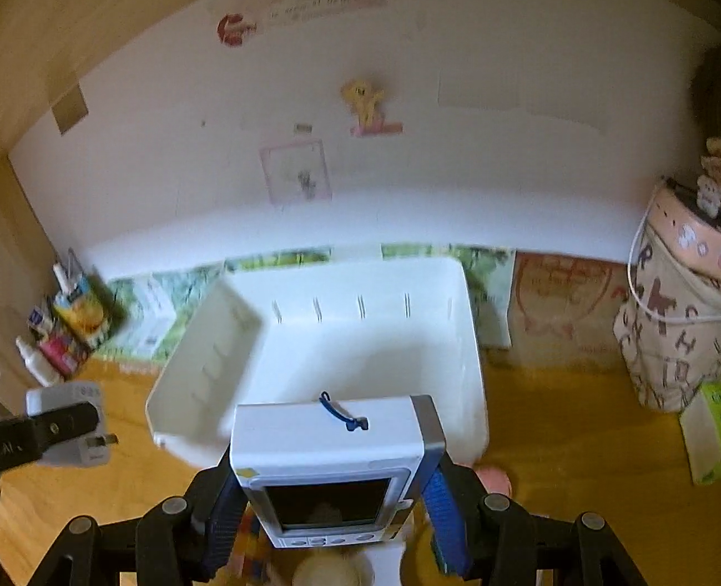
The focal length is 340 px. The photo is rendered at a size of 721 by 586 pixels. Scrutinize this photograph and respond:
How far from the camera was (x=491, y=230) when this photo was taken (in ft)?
1.18

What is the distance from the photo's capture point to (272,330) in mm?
471

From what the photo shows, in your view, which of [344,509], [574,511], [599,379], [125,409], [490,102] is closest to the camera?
[344,509]

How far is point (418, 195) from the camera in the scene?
355 millimetres

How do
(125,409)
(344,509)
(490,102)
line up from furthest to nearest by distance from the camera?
(125,409), (490,102), (344,509)

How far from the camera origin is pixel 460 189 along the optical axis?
34.0 cm

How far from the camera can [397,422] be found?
0.286 feet

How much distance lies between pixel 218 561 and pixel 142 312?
0.63m

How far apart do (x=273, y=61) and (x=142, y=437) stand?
47.3 centimetres

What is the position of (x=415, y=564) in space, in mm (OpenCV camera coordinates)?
(51, 220, 216)

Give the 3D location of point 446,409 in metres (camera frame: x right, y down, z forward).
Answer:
(0.093, 0.120, 0.342)

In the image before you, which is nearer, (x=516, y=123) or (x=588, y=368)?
(x=516, y=123)

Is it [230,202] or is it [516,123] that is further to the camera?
[230,202]

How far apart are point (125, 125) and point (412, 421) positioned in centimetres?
47.6

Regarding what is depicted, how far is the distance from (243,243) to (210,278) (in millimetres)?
91

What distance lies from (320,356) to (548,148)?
0.36m

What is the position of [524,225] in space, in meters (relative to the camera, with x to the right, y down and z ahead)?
(0.182, -0.080, 0.348)

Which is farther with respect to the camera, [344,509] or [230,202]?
[230,202]

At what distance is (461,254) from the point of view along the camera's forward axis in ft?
1.27

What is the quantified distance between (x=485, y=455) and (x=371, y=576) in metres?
0.16

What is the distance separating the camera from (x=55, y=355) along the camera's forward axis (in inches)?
17.34

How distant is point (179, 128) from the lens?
33.5 cm

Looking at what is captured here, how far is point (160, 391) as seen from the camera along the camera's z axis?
0.30 m
